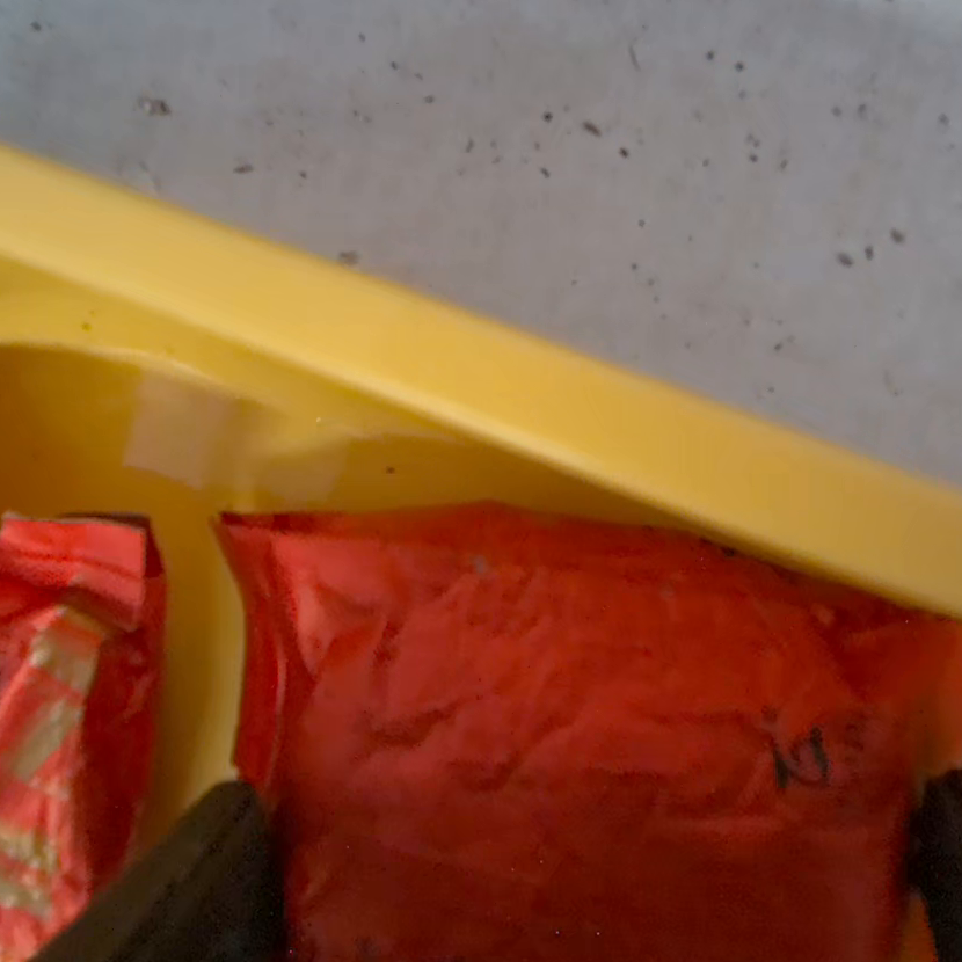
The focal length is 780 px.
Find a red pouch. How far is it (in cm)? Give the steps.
Location: (592, 744)
Endpoints: (260, 787), (912, 804)
Size in pixels = √((912 − 260)² + (804 − 787)²) = 652 px
Actual size ≈ 6.9 cm
Depth = focal length × actual size ÷ size in pixels = 780 × 6.9 ÷ 652 = 8.3 cm
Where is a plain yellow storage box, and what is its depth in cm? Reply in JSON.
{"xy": [144, 372], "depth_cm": 10.8}
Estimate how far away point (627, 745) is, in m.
0.079
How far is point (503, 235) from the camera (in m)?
0.109
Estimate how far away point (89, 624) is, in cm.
9.0
